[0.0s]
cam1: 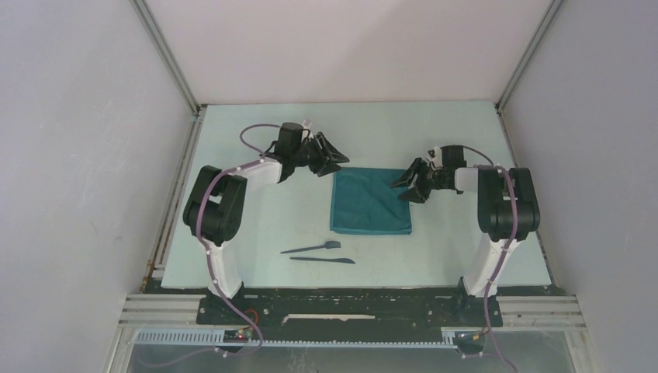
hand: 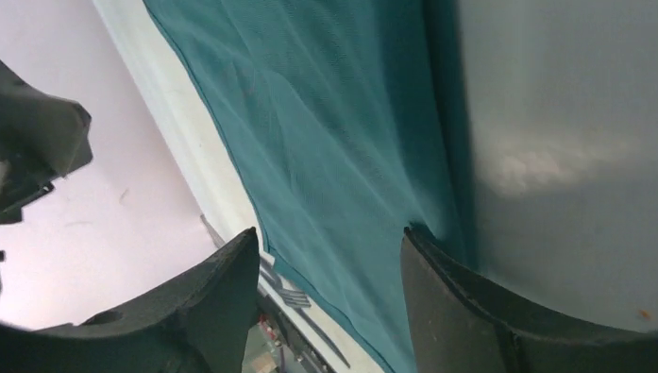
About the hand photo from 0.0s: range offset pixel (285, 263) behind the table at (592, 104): 266 mm
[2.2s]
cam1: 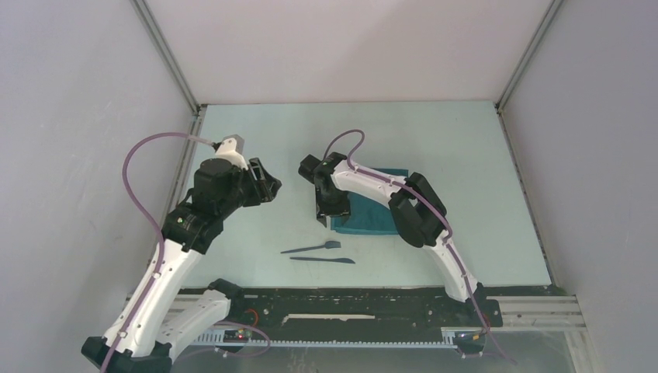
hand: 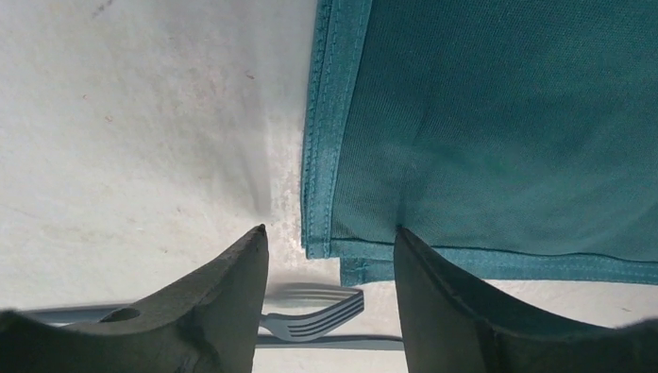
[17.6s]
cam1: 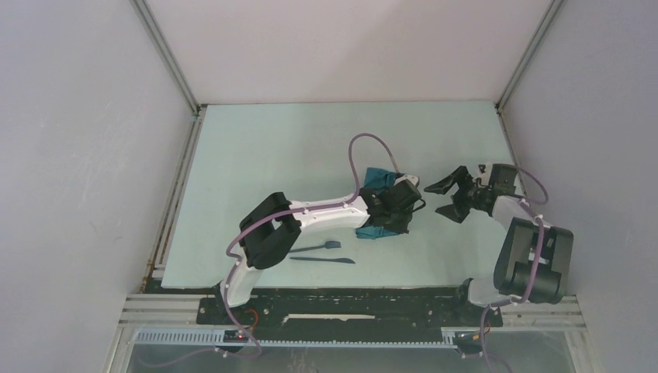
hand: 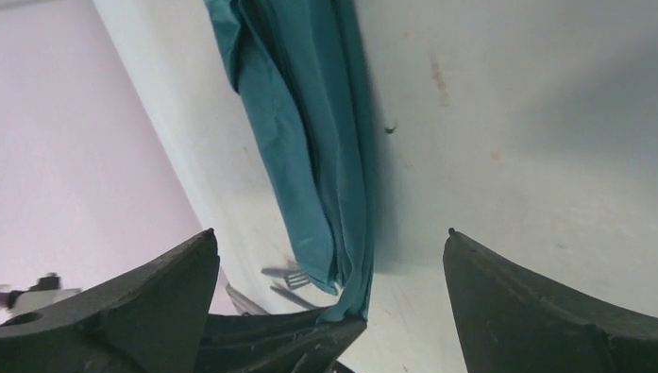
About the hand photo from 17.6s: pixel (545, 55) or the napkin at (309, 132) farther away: the napkin at (309, 132)
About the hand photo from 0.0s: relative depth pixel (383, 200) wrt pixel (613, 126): 81 mm
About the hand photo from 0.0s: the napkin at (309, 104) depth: 162 mm
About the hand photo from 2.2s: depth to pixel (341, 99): 115 mm
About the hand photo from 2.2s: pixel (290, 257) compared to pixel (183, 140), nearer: pixel (183, 140)
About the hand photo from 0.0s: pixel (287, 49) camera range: 153 mm
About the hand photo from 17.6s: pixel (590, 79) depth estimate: 124 mm
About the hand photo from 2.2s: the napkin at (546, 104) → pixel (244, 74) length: 87 mm
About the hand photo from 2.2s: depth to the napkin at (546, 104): 117 mm
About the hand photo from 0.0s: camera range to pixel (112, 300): 872 mm
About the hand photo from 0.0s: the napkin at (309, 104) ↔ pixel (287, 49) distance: 22 mm
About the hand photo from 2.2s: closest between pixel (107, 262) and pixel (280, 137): pixel (280, 137)
